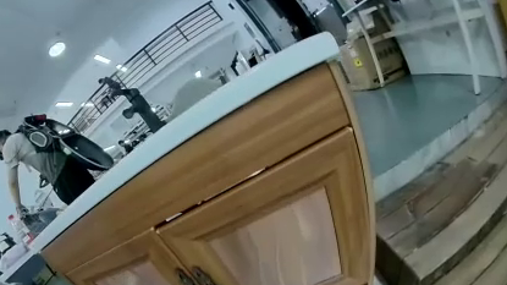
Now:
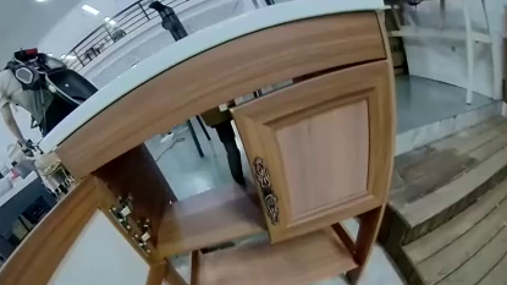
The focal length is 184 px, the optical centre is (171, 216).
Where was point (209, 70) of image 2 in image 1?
[128, 203]
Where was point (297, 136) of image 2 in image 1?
[233, 244]
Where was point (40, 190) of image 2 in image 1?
hidden
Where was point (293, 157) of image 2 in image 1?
[235, 261]
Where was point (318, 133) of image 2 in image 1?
[258, 238]
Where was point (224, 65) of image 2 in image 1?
[139, 197]
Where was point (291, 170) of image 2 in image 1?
[236, 272]
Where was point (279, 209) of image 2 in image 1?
out of view
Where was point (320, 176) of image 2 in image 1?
[273, 273]
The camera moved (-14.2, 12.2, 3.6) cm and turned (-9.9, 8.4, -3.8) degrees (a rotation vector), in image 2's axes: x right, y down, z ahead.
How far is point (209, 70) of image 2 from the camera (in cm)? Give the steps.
Same point in image 1: (128, 203)
Lens distortion: too large to triangulate
Depth ≈ 19.8 cm
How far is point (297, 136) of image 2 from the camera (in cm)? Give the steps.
Same point in image 1: (233, 244)
Lens distortion: too large to triangulate
Depth ≈ 23.6 cm
